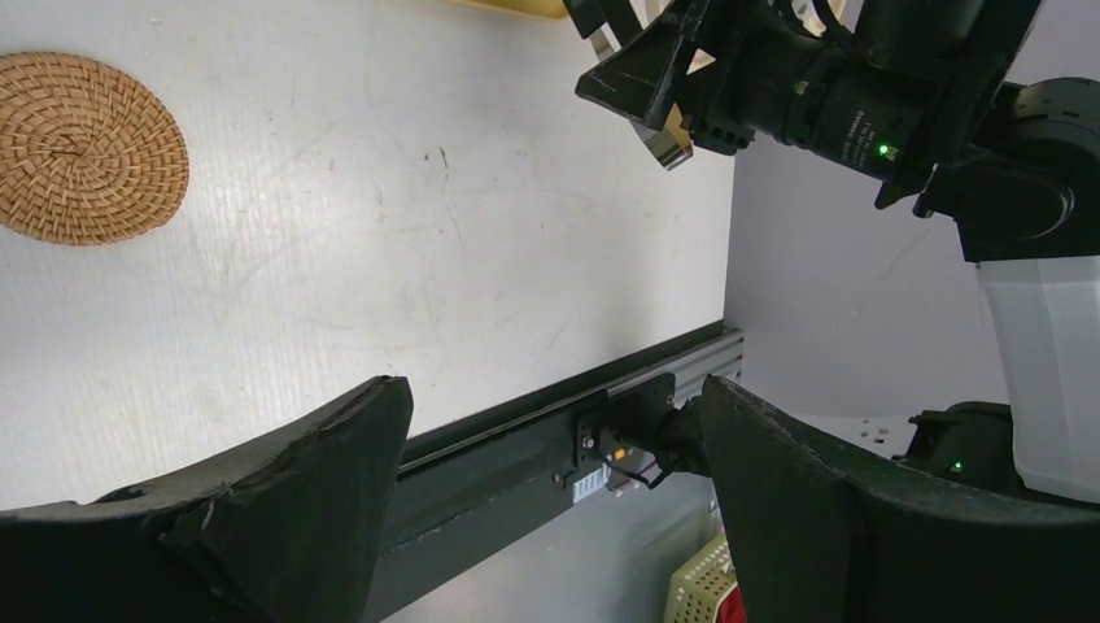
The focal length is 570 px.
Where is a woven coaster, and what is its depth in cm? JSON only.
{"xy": [94, 149], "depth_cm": 29.7}
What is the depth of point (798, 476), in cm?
8.8
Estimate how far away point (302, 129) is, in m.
0.376
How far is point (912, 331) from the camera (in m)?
0.741
